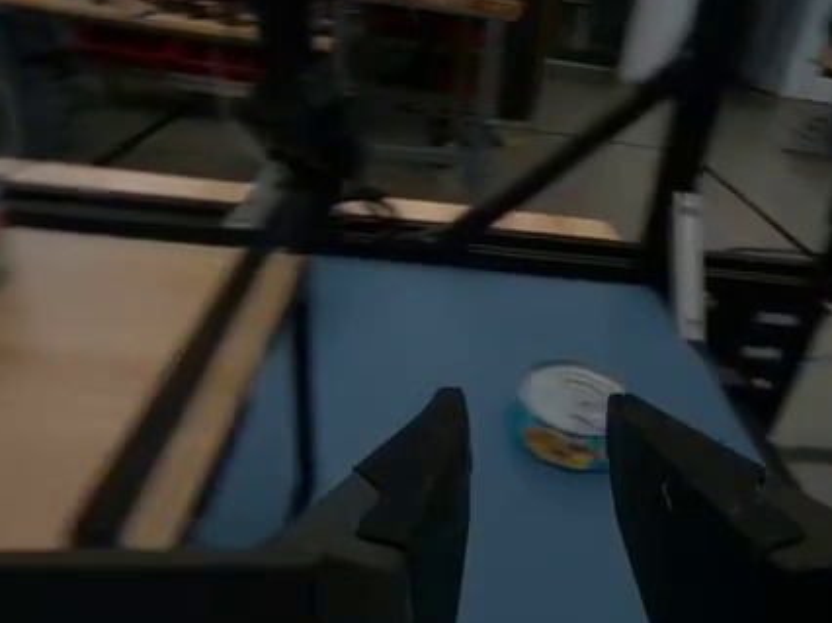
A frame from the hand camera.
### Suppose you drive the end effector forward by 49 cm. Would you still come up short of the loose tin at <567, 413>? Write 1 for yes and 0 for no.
0

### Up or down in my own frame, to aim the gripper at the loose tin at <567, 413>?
down

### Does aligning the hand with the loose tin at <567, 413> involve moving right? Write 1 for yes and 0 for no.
1

